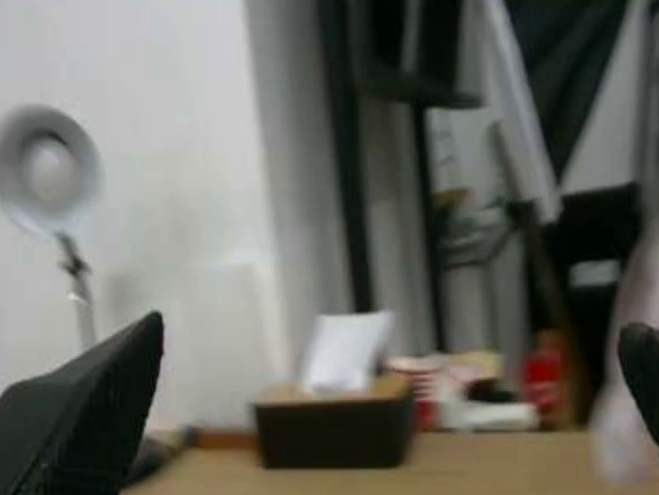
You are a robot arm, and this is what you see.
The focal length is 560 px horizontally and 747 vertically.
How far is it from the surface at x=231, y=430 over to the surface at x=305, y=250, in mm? About 237 millimetres
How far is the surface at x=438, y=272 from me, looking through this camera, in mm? About 1412 millimetres
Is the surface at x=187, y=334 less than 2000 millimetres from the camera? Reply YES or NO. YES
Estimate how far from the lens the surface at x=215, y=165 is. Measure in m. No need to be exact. About 0.80 metres
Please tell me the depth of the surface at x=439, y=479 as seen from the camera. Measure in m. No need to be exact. About 0.67 metres
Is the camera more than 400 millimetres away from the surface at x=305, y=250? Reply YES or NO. YES
